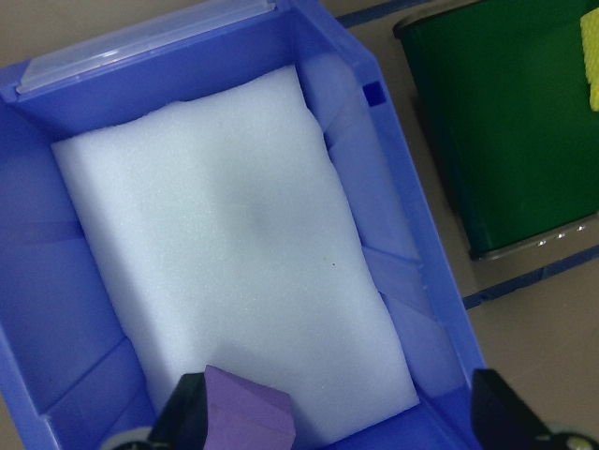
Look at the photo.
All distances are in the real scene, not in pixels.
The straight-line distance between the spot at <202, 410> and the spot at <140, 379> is seventeen centimetres.
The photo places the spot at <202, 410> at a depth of fourteen centimetres.
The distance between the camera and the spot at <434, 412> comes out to twenty-eight centimetres.
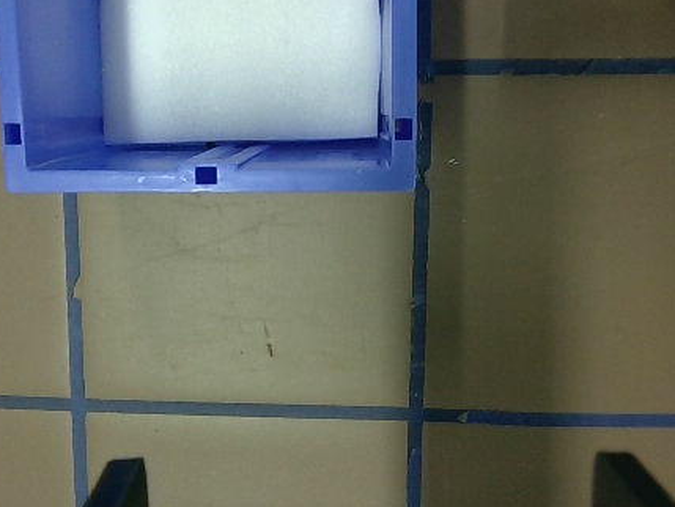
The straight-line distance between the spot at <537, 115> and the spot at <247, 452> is thirty-one centimetres.
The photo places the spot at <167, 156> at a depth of forty-one centimetres.
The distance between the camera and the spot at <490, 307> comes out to fifty centimetres.
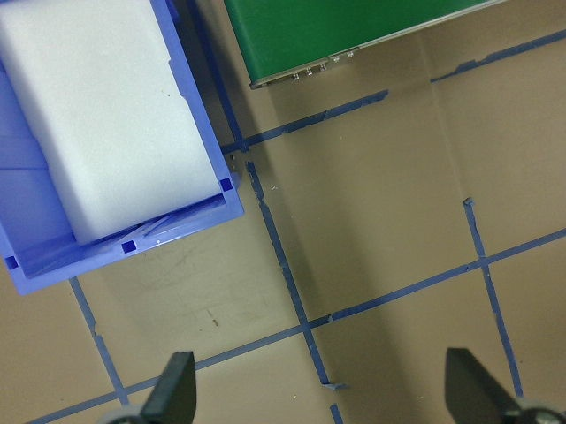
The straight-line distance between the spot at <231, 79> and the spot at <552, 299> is forty-nine centimetres.
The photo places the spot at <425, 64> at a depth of forty-eight centimetres.
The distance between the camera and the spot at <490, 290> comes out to fifty-two centimetres.
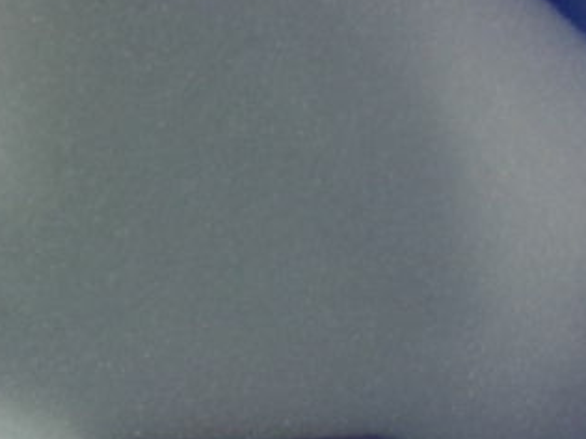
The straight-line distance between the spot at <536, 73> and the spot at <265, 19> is five centimetres.
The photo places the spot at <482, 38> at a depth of seventeen centimetres.
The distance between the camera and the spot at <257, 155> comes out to seventeen centimetres.
